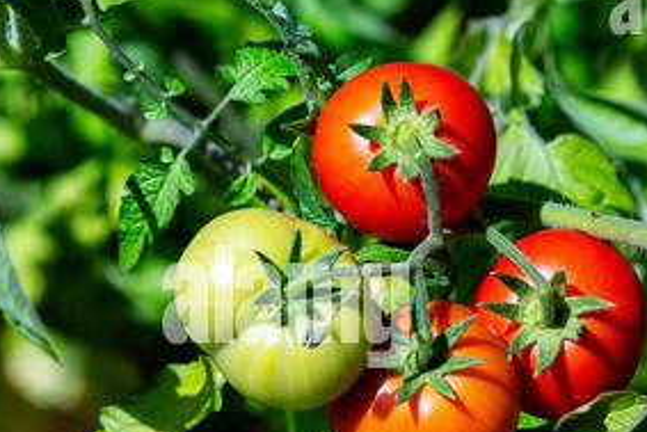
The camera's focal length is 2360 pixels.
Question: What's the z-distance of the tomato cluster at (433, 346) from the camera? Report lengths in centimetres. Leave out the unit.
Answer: 74.5

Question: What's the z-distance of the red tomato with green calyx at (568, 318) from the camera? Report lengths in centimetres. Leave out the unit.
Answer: 76.4

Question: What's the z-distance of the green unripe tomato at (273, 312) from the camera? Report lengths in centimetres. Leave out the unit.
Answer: 74.2

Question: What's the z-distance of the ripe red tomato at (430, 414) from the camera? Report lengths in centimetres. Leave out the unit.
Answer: 75.3

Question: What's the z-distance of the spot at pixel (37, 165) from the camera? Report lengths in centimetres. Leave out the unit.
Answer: 117.2

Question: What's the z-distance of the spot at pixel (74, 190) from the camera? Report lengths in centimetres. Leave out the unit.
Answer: 111.6

